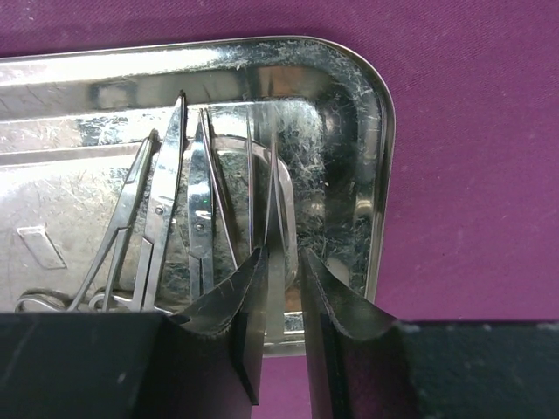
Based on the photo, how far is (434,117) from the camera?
12.6 centimetres

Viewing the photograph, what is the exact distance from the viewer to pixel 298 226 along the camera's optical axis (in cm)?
15.4

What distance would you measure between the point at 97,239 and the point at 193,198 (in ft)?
0.170

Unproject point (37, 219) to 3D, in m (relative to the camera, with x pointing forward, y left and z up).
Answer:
(0.148, 0.108, -0.002)

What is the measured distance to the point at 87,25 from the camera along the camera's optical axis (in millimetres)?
106

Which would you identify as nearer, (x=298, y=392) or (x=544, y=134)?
(x=544, y=134)

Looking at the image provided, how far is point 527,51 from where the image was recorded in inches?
4.47

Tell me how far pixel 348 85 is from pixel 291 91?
1.9cm

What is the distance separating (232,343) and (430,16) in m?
0.111

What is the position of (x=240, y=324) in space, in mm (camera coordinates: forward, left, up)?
(83, 11, -26)

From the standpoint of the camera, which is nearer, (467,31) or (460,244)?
(467,31)

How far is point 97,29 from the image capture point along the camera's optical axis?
107mm

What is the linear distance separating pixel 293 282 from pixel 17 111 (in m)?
0.133

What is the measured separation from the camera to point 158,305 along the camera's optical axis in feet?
0.589

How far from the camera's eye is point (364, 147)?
0.423 feet

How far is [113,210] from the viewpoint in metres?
0.145

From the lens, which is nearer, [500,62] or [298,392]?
[500,62]
